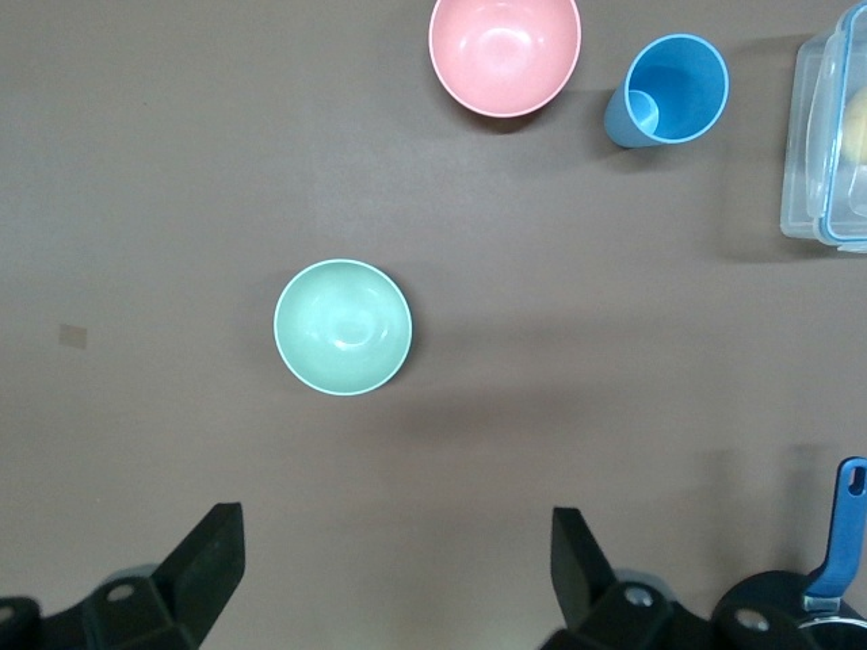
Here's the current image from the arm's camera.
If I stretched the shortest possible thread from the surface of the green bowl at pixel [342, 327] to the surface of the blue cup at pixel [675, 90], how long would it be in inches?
9.9 inches.
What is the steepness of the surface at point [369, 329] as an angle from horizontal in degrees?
5°.
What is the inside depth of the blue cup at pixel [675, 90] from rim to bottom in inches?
3.9 inches.
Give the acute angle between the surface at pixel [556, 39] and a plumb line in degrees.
43°.
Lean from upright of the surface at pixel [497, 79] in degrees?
83°.
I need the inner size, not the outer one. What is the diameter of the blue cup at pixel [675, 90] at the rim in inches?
2.9 inches.
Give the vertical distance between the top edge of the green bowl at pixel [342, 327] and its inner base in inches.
1.6 inches.
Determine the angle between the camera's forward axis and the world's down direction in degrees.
10°.
